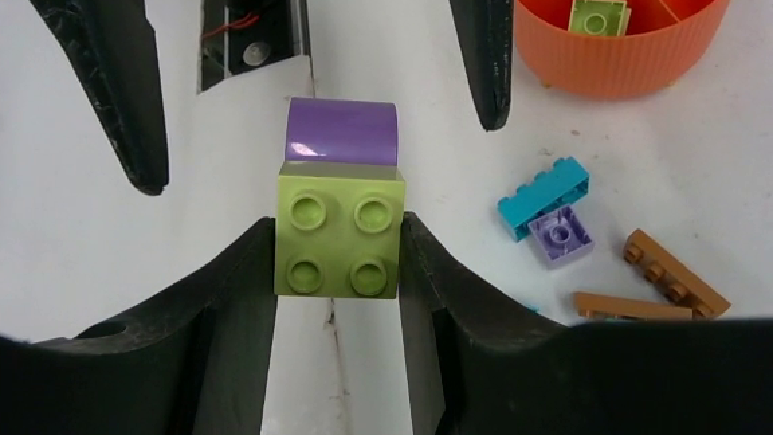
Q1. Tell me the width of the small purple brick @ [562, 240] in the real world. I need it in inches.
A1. About 1.5 inches across.

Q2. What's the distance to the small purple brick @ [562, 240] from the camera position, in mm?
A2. 350 millimetres, roughly.

